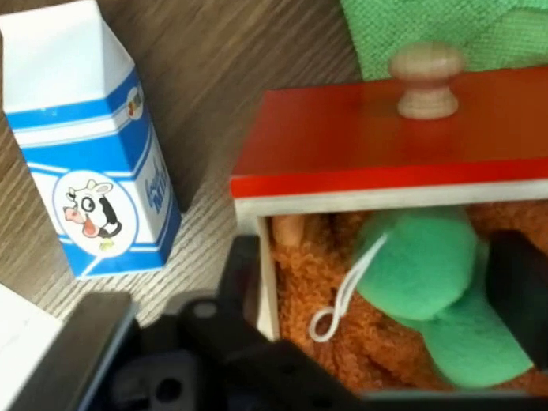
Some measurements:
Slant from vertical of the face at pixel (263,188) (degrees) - 69°
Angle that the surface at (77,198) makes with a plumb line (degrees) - 90°
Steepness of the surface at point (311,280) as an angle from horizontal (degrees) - 13°
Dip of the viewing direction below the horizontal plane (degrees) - 58°
